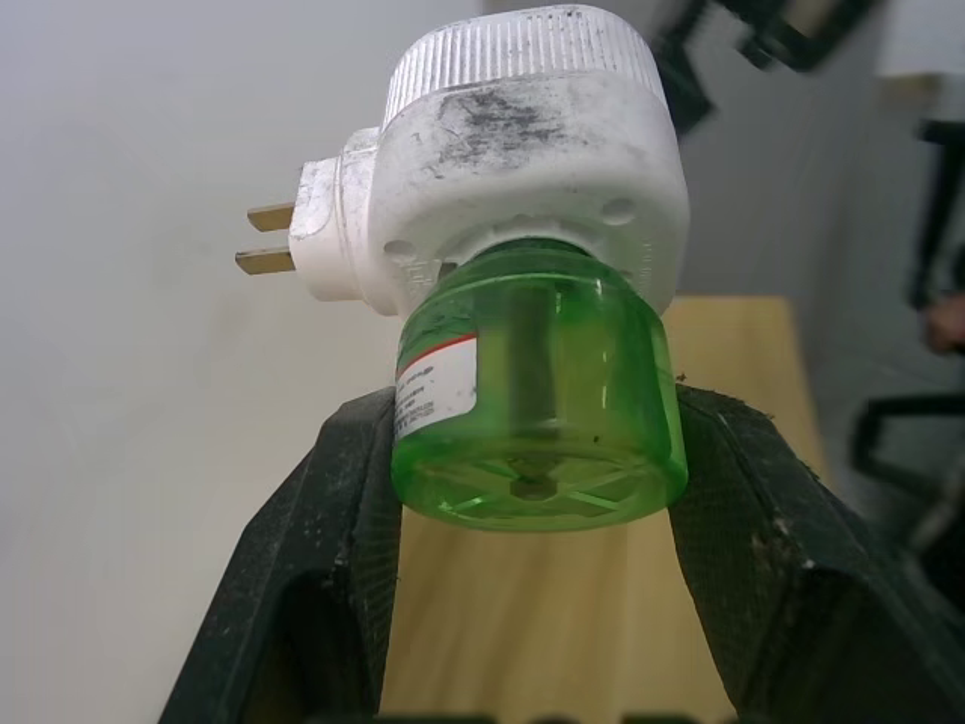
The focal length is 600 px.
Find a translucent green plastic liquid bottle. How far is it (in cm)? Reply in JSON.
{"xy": [537, 421], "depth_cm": 6.8}
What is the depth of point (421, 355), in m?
0.078
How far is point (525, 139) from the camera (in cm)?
8.4
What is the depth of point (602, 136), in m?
0.083
